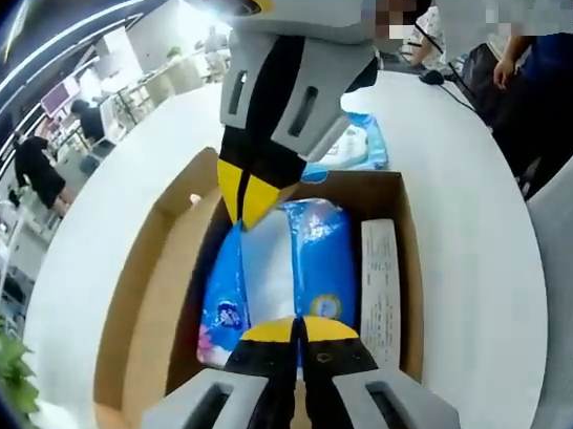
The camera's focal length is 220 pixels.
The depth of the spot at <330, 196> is 195 millimeters.
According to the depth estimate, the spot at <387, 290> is 135 millimeters from the camera.
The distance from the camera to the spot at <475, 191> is 229 millimeters.
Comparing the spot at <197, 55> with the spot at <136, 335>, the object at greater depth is the spot at <197, 55>.
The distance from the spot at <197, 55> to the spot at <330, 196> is 4139 millimeters.
